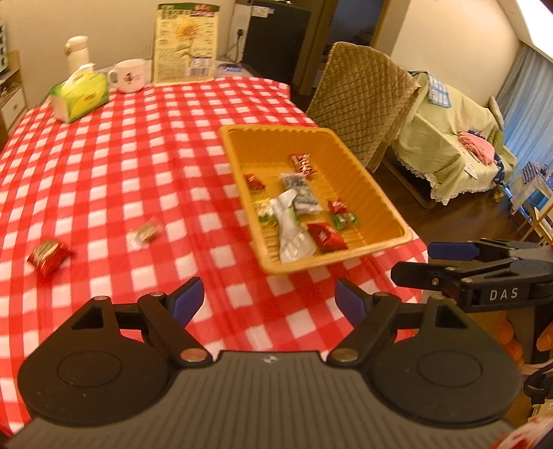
**Question:** The spot at pixel (x=256, y=227) is how far from the camera? Report lengths in millimeters.
**Answer:** ~275 mm.

**Question:** the spot at pixel (x=440, y=145) or the spot at pixel (x=155, y=43) nearer to camera
**Answer:** The spot at pixel (x=155, y=43).

**Question:** Say the depth of the spot at pixel (x=249, y=156). Report lengths in millimeters.
**Answer:** ~439 mm.

